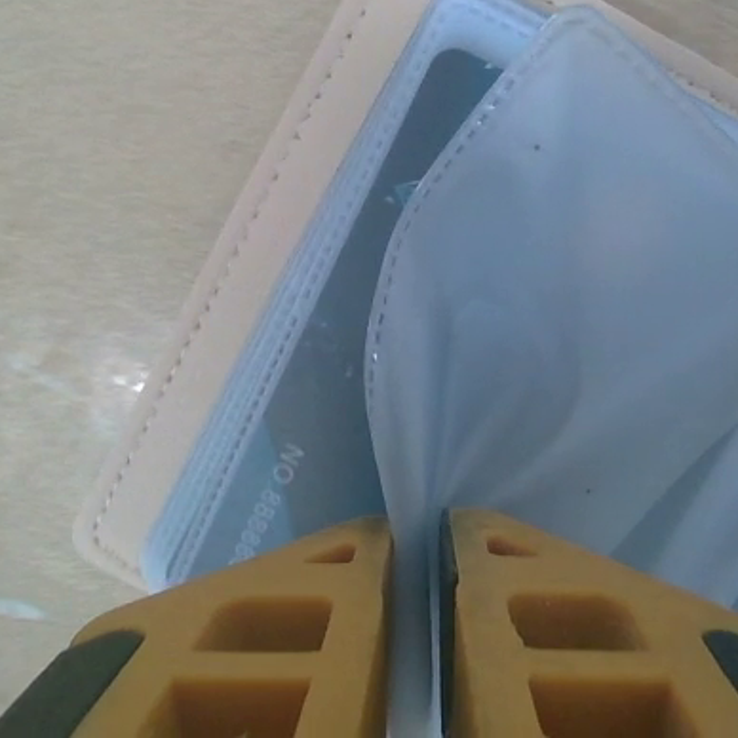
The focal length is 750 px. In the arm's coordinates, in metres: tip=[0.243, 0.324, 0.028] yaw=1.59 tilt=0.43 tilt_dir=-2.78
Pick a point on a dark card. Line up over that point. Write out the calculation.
Dark card: at (318, 396)
Going straight down, the gripper lands at: (423, 547)
Error right in the image ~ -0.017 m
Error up in the image ~ 0.016 m
Image right, in the arm's axes = (cos(yaw), sin(yaw)) = (cos(1.59), sin(1.59)) = (-0.019, 1.000)
Image up, in the arm's axes = (-sin(yaw), cos(yaw)) = (-1.000, -0.019)
Move = error right * image right + error up * image up = -0.017 * (-0.019, 1.000) + 0.016 * (-1.000, -0.019) = (-0.016, -0.017) m
Goal = tip + move = (0.243, 0.324) + (-0.016, -0.017) = (0.227, 0.307) m
Distance to move = sqrt((-0.016)**2 + (-0.017)**2) = 0.023 m
Lined up to begin with (within 0.02 m)? 0.023 >= 0.02, so no
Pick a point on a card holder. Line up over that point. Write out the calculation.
Card holder: at (236, 282)
Going straight down, the gripper lands at: (423, 547)
Error right in the image ~ -0.030 m
Error up in the image ~ 0.033 m
Image right, in the arm's axes = (cos(yaw), sin(yaw)) = (cos(1.59), sin(1.59)) = (-0.019, 1.000)
Image up, in the arm's axes = (-sin(yaw), cos(yaw)) = (-1.000, -0.019)
Move = error right * image right + error up * image up = -0.030 * (-0.019, 1.000) + 0.033 * (-1.000, -0.019) = (-0.032, -0.031) m
Goal = tip + move = (0.243, 0.324) + (-0.032, -0.031) = (0.211, 0.293) m
Distance to move = sqrt((-0.032)**2 + (-0.031)**2) = 0.045 m
Lined up to begin with (within 0.02 m)? 0.045 >= 0.02, so no
